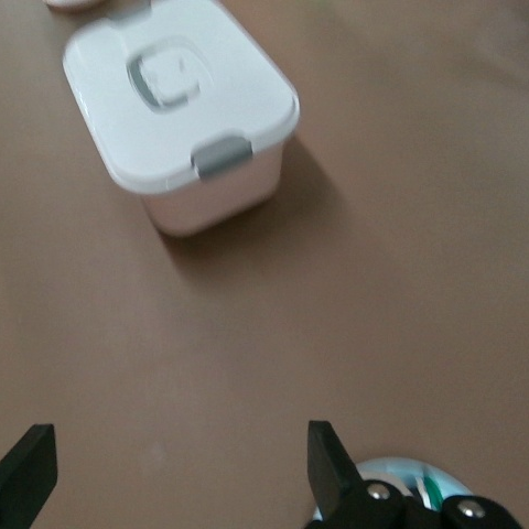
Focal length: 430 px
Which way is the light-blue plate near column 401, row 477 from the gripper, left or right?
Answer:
right
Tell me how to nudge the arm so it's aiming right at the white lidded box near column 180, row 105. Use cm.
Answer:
left: 2.6 / up: 22.5
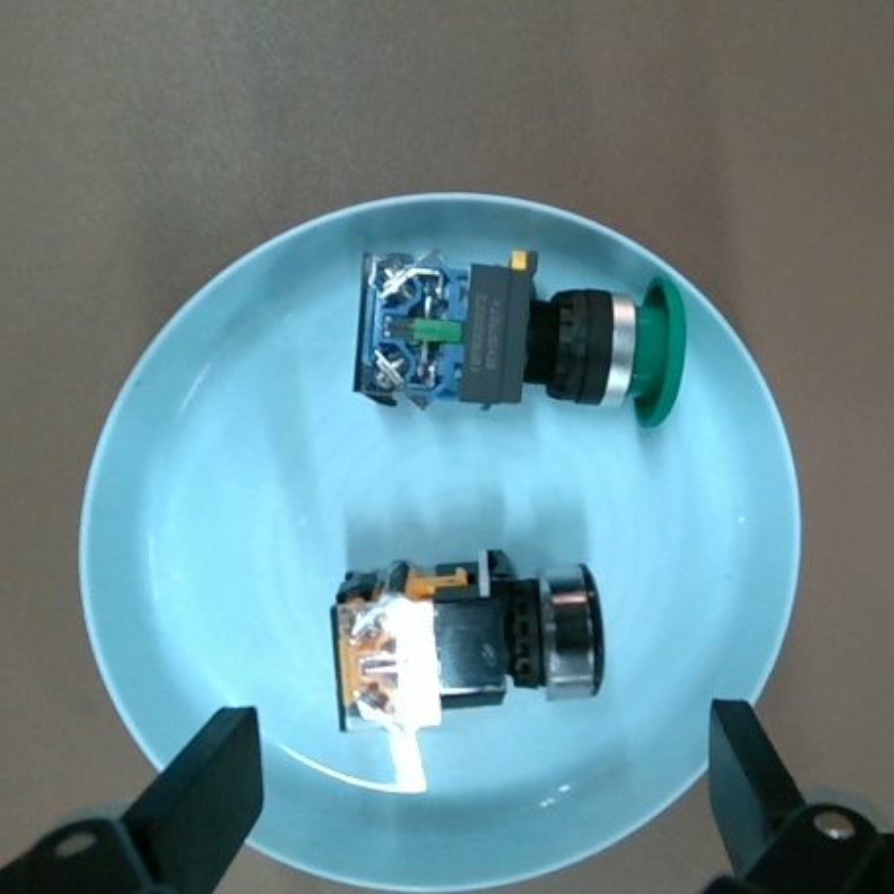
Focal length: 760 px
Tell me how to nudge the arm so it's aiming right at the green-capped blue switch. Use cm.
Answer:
right: 0.4 / up: 8.4
